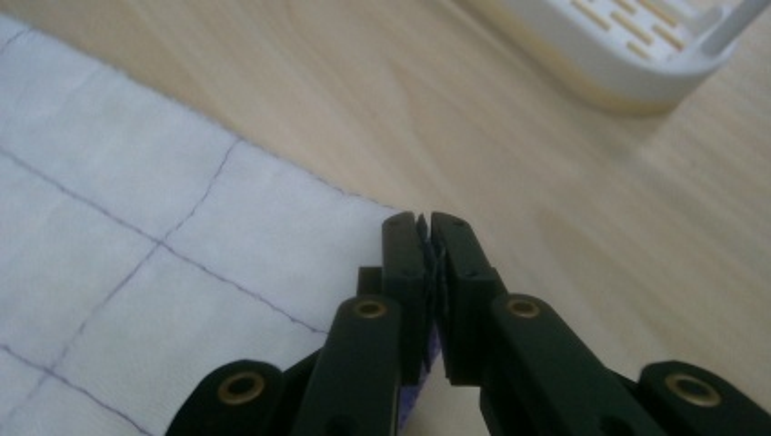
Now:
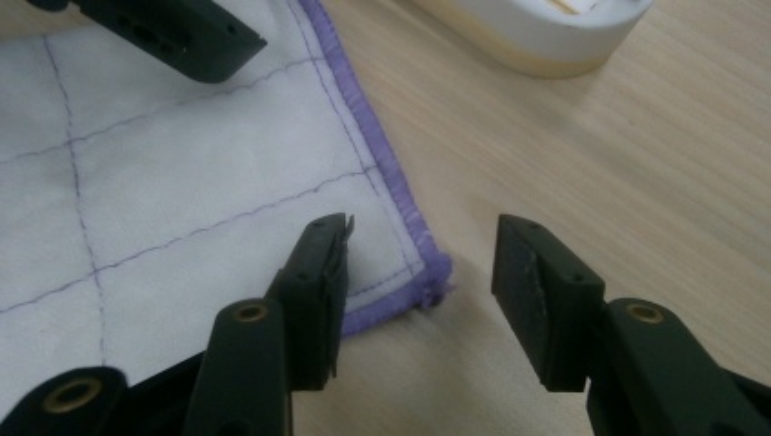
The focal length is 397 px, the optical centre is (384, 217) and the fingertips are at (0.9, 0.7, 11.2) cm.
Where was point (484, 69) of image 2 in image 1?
[560, 100]
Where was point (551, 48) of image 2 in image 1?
[627, 88]
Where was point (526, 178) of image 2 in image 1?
[591, 200]
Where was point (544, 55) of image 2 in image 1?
[619, 94]
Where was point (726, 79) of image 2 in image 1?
out of view
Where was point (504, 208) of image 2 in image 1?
[569, 223]
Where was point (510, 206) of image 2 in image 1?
[574, 223]
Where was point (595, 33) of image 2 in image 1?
[670, 80]
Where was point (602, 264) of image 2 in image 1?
[653, 284]
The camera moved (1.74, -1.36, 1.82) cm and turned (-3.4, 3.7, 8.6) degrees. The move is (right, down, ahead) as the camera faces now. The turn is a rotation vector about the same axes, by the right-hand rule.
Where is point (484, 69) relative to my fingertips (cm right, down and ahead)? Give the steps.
In image 1: (560, 100)
Lens distortion: small
With the camera's turn undone = (560, 100) rotated by (3.4, -3.7, -8.6) degrees = (513, 54)
Shift in x = 513 − 484 = 29 px
Pixels from centre = 513 − 384 = 129 px
Depth = (focal length × move right − pixels from centre × move ahead) ÷ shift = (397 × 1.74 − 129 × 1.82) ÷ 29 = (690.78 − 234.78) ÷ 29 = 456 ÷ 29 = 15.7 cm
Right of the camera = (x − centre x) × depth ÷ focal length = (484 − 384) × 15.7 ÷ 397 = 4.0 cm
Down from the camera = (y − centre y) × depth ÷ focal length = (69 − 217) × 15.7 ÷ 397 = -5.9 cm
Offset = (right, down, depth) − fingertips = (4.0, -5.9, 15.7) − (0.9, 0.7, 11.2) = (3.1, -6.6, 4.5) cm
Between the fingers? no
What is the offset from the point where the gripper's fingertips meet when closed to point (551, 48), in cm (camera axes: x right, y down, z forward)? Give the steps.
In image 1: (627, 88)
Lens distortion: small
With the camera's turn undone = (627, 88) rotated by (3.4, -3.7, -8.6) degrees = (575, 34)
Shift in x = 575 − 551 = 24 px
Pixels from centre = 575 − 384 = 191 px
Depth = (focal length × move right − pixels from centre × move ahead) ÷ shift = (397 × 1.74 − 191 × 1.82) ÷ 24 = (690.78 − 347.62) ÷ 24 = 343.16 ÷ 24 = 14.3 cm
Right of the camera = (x − centre x) × depth ÷ focal length = (551 − 384) × 14.3 ÷ 397 = 6.0 cm
Down from the camera = (y − centre y) × depth ÷ focal length = (48 − 217) × 14.3 ÷ 397 = -6.1 cm
Offset = (right, down, depth) − fingertips = (6.0, -6.1, 14.3) − (0.9, 0.7, 11.2) = (5.1, -6.8, 3.1) cm
Between the fingers? no
